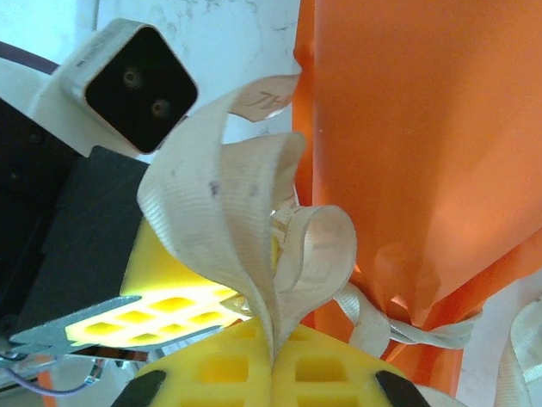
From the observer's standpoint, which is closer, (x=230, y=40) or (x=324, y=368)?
(x=324, y=368)

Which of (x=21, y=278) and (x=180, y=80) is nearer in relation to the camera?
(x=21, y=278)

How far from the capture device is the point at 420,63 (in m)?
0.073

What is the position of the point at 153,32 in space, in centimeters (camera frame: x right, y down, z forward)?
(-4.7, -6.8, 13.5)

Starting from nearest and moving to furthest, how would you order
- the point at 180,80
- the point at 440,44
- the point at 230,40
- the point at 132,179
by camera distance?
the point at 440,44 → the point at 132,179 → the point at 180,80 → the point at 230,40

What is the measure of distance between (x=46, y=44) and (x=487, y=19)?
0.695 meters

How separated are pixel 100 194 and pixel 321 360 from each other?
0.074 meters

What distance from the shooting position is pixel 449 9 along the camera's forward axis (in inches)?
2.63

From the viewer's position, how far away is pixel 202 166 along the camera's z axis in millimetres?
76

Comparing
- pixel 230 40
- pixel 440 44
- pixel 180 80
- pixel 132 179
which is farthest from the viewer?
pixel 230 40

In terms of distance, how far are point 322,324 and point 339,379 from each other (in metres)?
0.056

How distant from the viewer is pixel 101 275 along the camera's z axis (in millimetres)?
81

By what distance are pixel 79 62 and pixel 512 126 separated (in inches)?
5.77

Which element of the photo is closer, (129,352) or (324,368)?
(324,368)

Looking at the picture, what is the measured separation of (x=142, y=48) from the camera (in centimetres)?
13.5

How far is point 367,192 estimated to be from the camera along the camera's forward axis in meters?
0.092

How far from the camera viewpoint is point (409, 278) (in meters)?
0.095

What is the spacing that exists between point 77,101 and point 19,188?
0.152 ft

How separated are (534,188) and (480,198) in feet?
0.038

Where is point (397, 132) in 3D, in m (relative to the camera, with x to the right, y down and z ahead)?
(0.030, -0.017, 0.081)

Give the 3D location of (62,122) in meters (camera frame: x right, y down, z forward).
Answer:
(-0.084, -0.032, 0.135)

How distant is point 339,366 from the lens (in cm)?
6.9

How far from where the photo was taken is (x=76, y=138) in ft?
0.451
